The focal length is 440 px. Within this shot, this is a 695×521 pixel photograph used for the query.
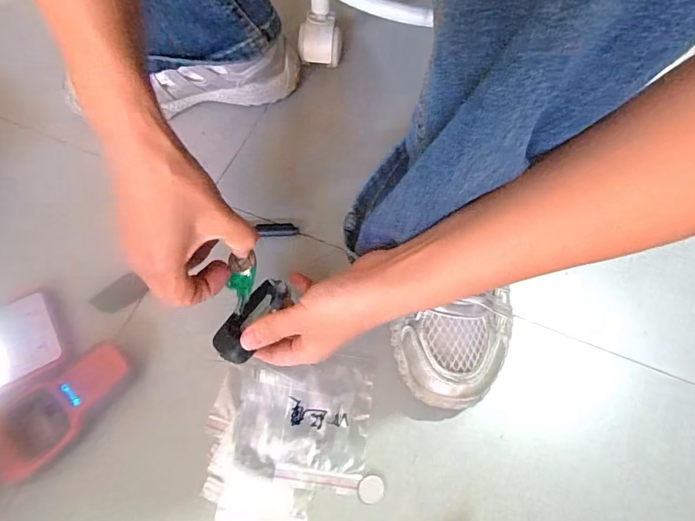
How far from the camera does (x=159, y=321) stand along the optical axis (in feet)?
1.272

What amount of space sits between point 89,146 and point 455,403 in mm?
468

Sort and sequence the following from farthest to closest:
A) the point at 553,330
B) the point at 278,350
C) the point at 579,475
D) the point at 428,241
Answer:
the point at 553,330
the point at 579,475
the point at 278,350
the point at 428,241

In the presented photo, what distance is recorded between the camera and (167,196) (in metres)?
0.257

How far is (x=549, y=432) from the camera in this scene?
36.1 cm

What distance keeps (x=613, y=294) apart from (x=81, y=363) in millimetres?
475

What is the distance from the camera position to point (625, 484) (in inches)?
13.62

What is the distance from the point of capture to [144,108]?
24.4 centimetres

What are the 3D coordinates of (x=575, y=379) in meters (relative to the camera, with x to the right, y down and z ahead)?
(0.200, 0.104, 0.383)

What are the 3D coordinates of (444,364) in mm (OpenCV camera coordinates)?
(74, 80, 334)

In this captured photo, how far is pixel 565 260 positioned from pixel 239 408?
0.270 meters

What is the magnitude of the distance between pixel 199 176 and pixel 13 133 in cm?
37.2

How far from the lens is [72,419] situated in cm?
34.1

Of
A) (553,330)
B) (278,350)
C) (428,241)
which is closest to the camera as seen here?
(428,241)

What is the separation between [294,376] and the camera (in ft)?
1.210

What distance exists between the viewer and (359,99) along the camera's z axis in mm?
508

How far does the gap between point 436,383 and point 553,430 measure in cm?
11.7

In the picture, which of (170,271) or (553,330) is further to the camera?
(553,330)

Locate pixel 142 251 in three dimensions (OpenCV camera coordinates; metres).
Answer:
(-0.124, -0.006, 0.265)

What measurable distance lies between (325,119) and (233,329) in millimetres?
280

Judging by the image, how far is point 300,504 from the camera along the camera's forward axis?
1.084 ft

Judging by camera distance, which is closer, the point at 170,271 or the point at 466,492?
the point at 170,271
